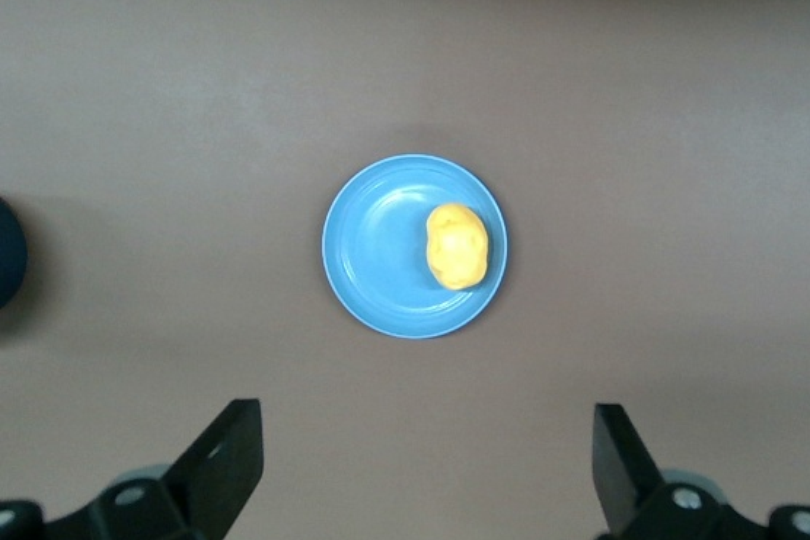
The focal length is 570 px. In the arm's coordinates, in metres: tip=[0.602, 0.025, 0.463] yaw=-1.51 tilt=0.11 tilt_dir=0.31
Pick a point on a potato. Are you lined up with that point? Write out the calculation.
Potato: at (456, 245)
Spot straight below the gripper: (466, 270)
Error right in the picture: about -0.009 m
Error up in the picture: about 0.025 m
Picture right, in the arm's axes = (cos(yaw), sin(yaw)) = (cos(-1.51), sin(-1.51)) = (0.061, -0.998)
Picture up, in the arm's axes = (-sin(yaw), cos(yaw)) = (0.998, 0.061)
Move = error right * picture right + error up * picture up = -0.009 * (0.061, -0.998) + 0.025 * (0.998, 0.061) = (0.024, 0.011) m
Target = tip + move = (0.602, 0.025) + (0.024, 0.011) = (0.626, 0.036) m
Length of the move = sqrt(0.024^2 + 0.011^2) = 0.026 m
Lined up (within 0.02 m)? 0.026 >= 0.02, so no
